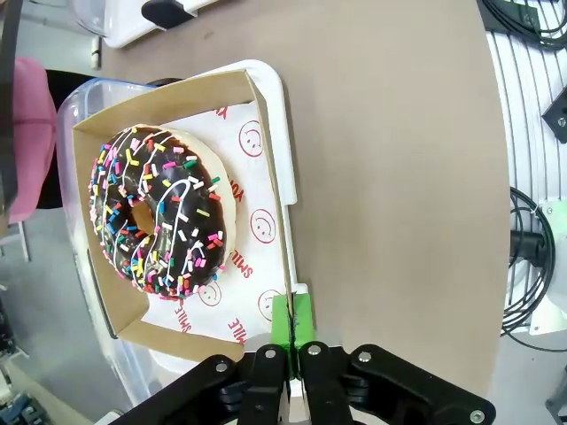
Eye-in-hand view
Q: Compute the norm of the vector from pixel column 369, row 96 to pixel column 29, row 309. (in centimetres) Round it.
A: ~356 centimetres
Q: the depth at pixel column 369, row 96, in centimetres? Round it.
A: Close to 34 centimetres.
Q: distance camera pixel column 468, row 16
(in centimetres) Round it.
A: Its depth is about 28 centimetres.
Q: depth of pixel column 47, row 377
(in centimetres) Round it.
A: It's roughly 262 centimetres from the lens.
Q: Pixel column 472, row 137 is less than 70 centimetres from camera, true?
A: yes
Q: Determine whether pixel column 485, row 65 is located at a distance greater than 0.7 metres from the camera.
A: no
